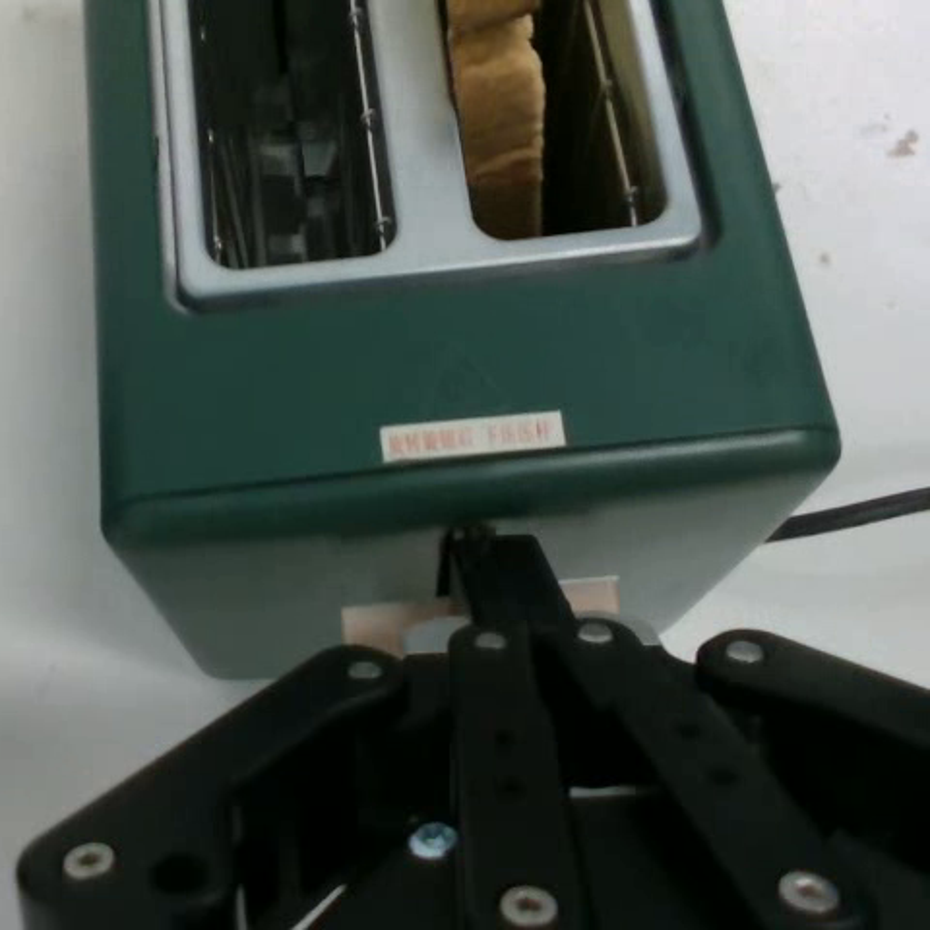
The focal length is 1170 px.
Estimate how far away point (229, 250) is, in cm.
22.3
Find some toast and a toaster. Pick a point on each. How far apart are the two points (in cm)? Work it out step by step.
Toast: at (495, 117), depth ≈ 20.7 cm
Toaster: at (465, 349), depth ≈ 19.6 cm
Gap across the image ≈ 4.3 cm
Depth gap = 20.7 - 19.6 = 1.1 cm
Distance = sqrt(gap across the image^2 + depth gap^2) = sqrt(4.3^2 + 1.1^2) = 4.4 cm
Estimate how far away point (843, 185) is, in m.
0.385
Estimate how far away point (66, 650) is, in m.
0.344
